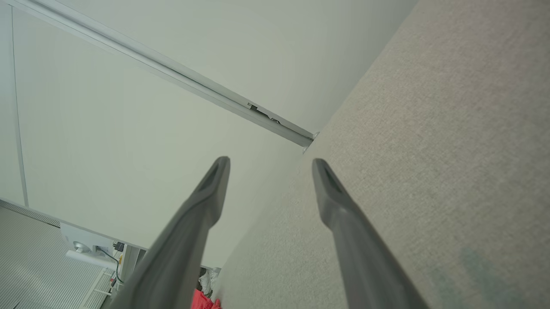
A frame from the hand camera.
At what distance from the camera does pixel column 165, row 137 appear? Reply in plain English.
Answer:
Approximately 77 cm.
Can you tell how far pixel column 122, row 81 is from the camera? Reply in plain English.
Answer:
Approximately 66 cm.
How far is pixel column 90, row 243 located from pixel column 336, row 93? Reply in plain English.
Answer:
That's roughly 198 cm.
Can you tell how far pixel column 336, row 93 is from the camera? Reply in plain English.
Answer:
I'd estimate 68 cm.
